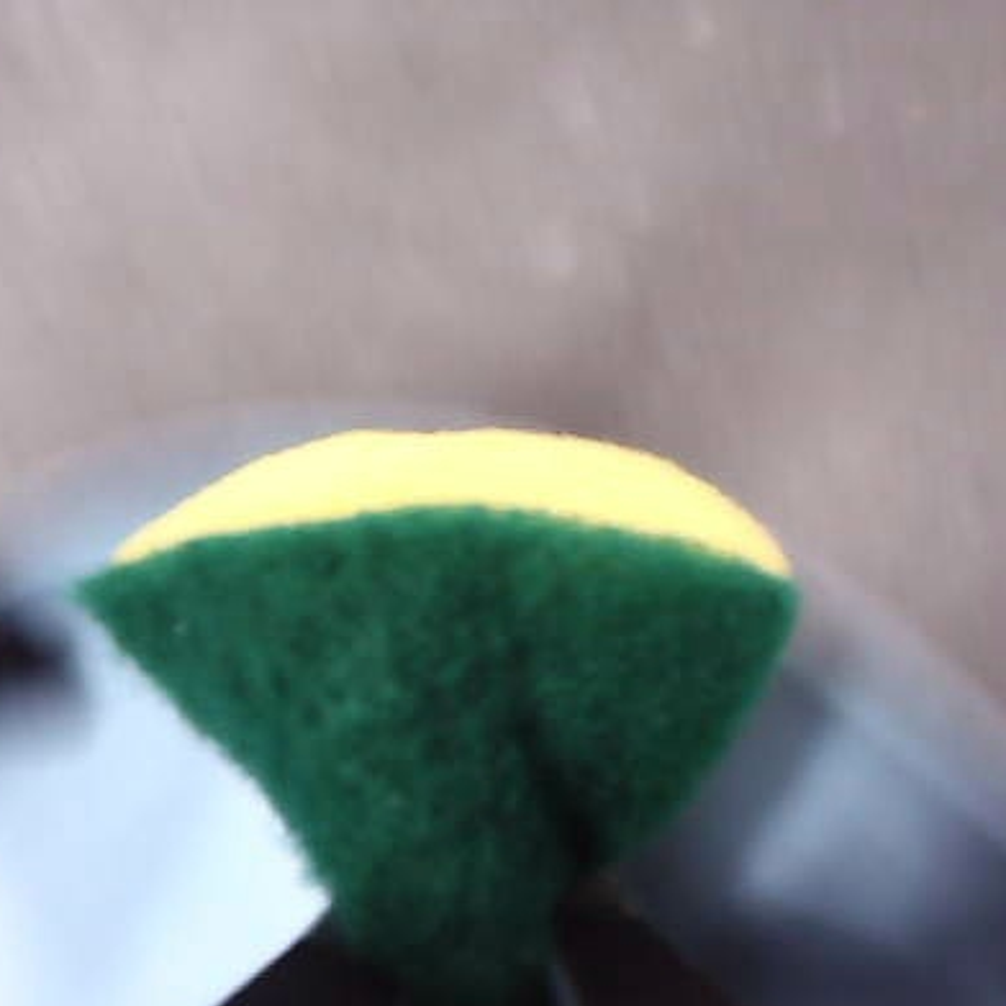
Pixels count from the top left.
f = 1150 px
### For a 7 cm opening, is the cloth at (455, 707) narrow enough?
Yes

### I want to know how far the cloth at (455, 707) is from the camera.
Depth: 8.7 cm.

